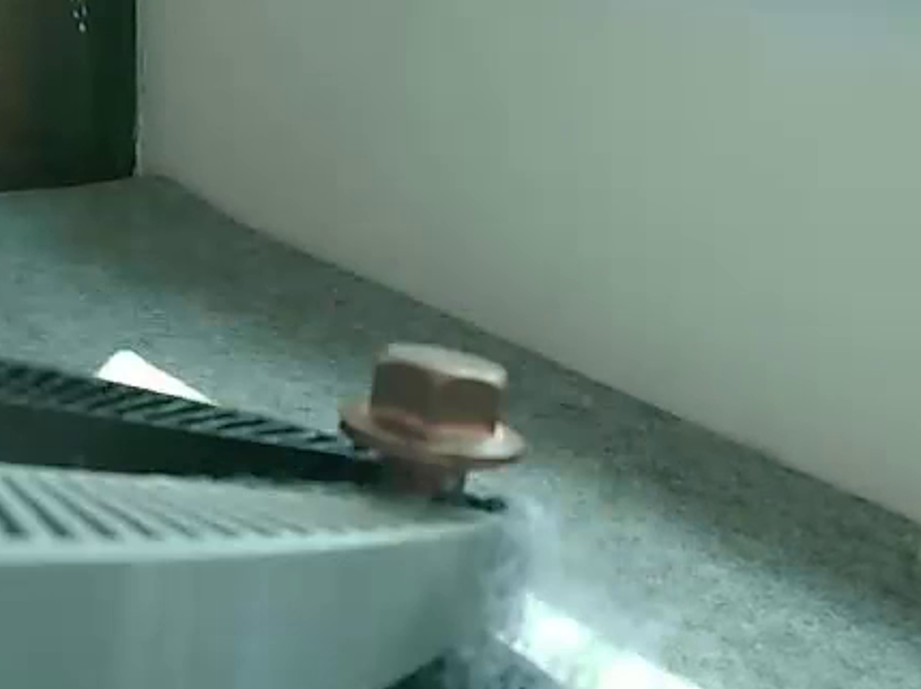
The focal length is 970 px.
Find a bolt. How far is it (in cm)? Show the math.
Pixel: (432, 415)
Edge pixels: (382, 356), (487, 466)
Size in the image = sqrt((487 - 382)^2 + (466 - 356)^2) = 152 px
Real size: about 1.7 cm
Depth = focal length * real size / size in the image = 970 * 1.7 / 152 = 10.8 cm
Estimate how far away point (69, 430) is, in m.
0.107
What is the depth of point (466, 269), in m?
0.576
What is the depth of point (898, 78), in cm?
40.3
